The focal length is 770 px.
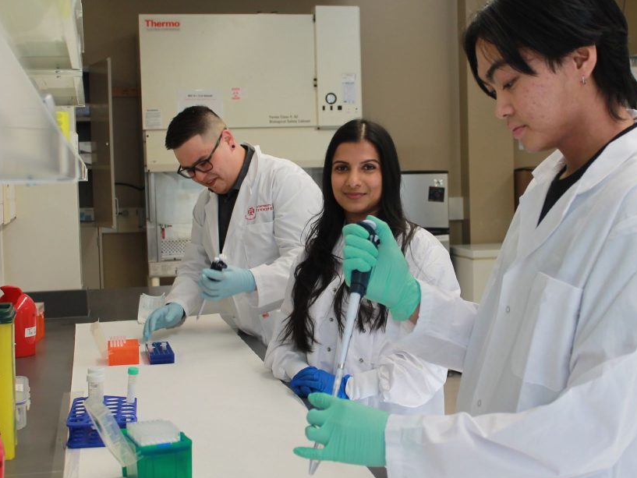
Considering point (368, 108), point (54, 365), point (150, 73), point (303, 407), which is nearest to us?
point (303, 407)

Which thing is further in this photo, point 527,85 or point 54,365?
point 54,365

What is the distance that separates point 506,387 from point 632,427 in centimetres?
21

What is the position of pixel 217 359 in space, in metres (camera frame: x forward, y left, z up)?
(2.21, 0.29, -0.34)

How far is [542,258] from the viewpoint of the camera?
3.59ft

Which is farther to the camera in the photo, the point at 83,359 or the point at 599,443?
the point at 83,359

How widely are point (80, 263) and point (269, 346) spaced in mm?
1464

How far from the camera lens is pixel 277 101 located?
184 inches

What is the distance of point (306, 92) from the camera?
467 cm

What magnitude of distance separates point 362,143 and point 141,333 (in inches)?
44.6

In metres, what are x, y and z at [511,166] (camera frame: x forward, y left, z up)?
(5.43, -1.37, 0.51)

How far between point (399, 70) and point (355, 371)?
3.90 m

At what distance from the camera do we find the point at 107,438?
1.26 meters

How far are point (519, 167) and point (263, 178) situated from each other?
3257mm

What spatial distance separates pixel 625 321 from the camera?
900 millimetres

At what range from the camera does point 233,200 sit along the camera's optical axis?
2.77 meters

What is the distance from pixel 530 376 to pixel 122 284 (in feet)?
14.8

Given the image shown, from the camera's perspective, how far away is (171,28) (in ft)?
14.9

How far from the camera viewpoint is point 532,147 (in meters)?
1.12

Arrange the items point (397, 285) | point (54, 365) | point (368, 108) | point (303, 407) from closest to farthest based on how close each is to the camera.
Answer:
point (397, 285) < point (303, 407) < point (54, 365) < point (368, 108)

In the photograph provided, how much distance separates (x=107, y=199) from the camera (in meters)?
4.29

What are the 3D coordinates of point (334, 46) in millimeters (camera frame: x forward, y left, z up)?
(4666, -99, 1161)

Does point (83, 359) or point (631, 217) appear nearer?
point (631, 217)
